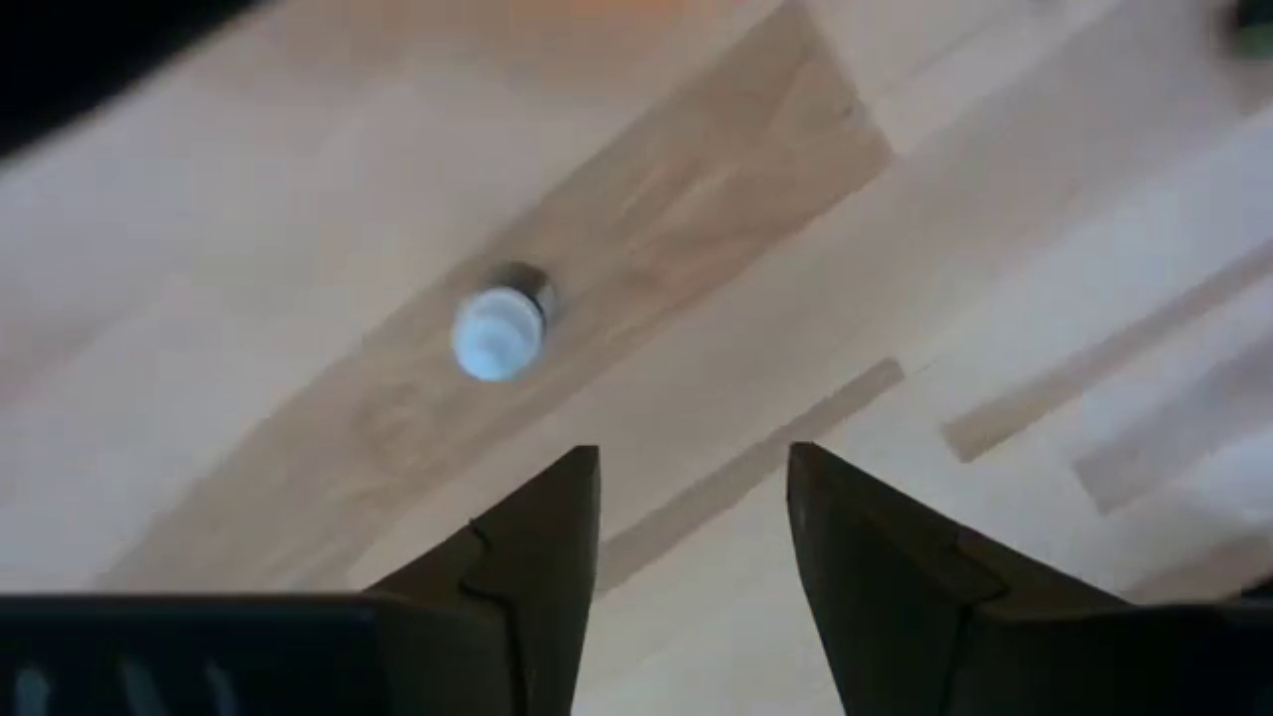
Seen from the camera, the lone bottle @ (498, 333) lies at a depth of 137 mm.
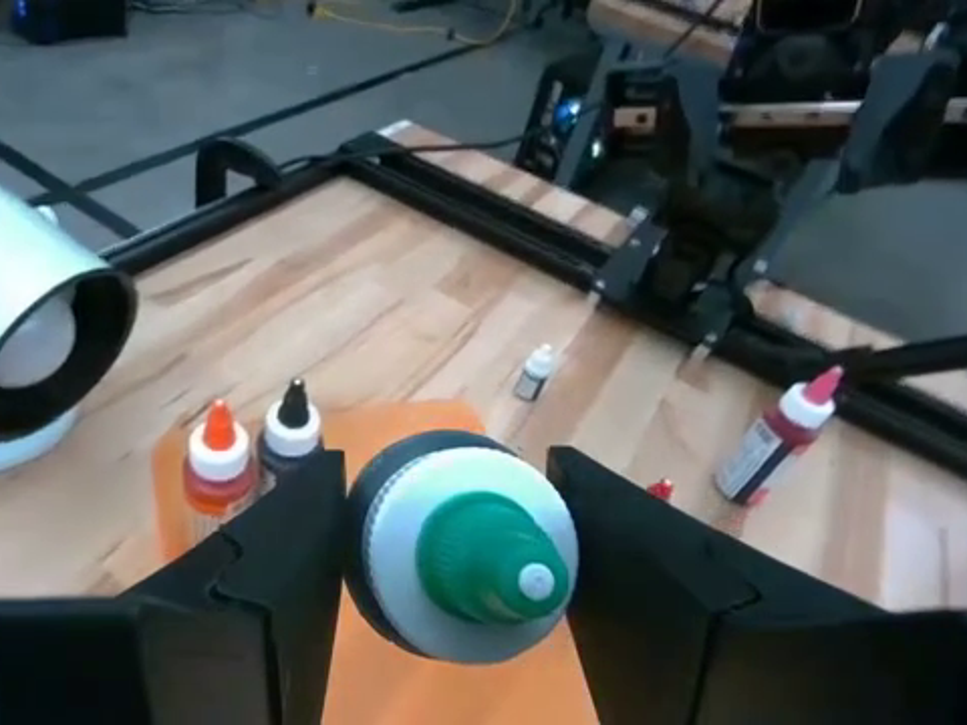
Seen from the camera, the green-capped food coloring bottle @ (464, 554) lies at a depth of 77 mm.
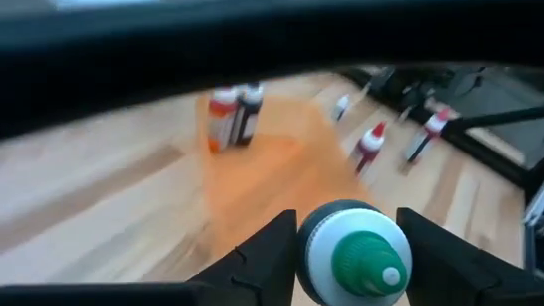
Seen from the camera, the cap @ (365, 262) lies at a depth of 76 mm.
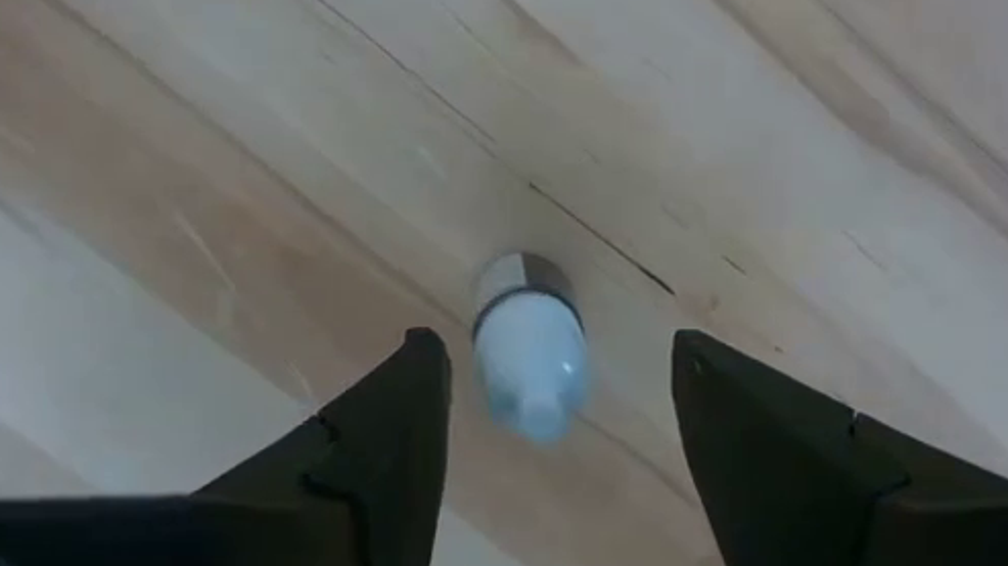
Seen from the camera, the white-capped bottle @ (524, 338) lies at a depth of 101 mm.
